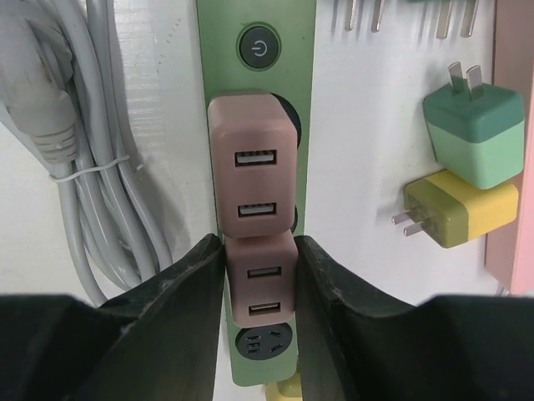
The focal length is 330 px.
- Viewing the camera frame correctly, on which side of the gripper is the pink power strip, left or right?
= right
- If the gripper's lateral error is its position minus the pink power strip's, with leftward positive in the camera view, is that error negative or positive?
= positive
